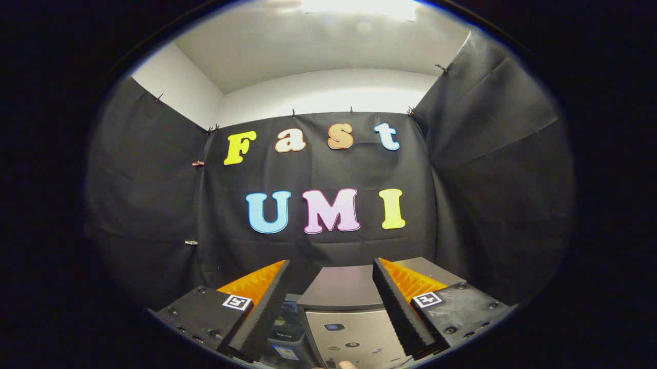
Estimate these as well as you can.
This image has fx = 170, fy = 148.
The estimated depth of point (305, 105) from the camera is 1.438 meters.
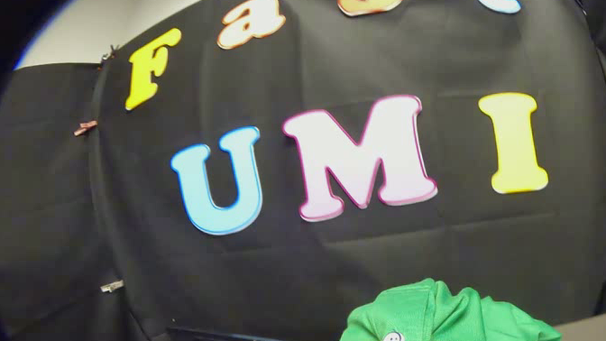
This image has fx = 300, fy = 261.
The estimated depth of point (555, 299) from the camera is 0.509 meters.
